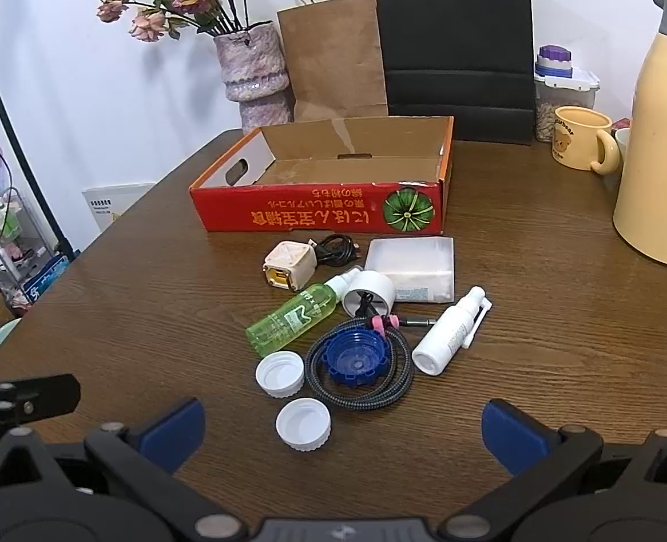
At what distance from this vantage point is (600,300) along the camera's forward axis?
0.360m

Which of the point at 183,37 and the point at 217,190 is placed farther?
the point at 183,37

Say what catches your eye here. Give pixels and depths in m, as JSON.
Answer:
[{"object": "blue cap", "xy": [358, 359], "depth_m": 0.342}, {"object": "cream cube charger", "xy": [290, 264], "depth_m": 0.433}, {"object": "empty red cardboard box", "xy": [321, 209], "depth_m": 0.501}, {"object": "white plastic case", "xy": [416, 263], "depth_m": 0.387}, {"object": "green spray bottle", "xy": [296, 316], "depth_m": 0.379}, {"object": "white spray bottle", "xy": [450, 330], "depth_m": 0.336}]

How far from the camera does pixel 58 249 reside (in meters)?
1.721

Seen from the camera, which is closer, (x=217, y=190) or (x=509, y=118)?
(x=217, y=190)

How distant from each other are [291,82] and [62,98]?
0.886 m

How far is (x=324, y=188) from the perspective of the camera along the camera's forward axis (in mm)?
480

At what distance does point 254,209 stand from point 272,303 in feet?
0.495

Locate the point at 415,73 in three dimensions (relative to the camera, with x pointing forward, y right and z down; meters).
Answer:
(0.660, 0.136, -0.338)

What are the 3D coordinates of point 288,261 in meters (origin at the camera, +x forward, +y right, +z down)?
(0.439, -0.047, -0.010)

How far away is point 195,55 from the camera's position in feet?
2.939

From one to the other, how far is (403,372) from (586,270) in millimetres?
240

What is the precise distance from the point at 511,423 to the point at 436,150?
23.41 inches

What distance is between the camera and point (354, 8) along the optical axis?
670 millimetres

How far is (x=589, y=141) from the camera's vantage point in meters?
0.530

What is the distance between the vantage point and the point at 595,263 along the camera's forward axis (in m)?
0.401

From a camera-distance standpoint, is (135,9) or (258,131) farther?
(135,9)

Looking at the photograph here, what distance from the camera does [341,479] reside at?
0.277m
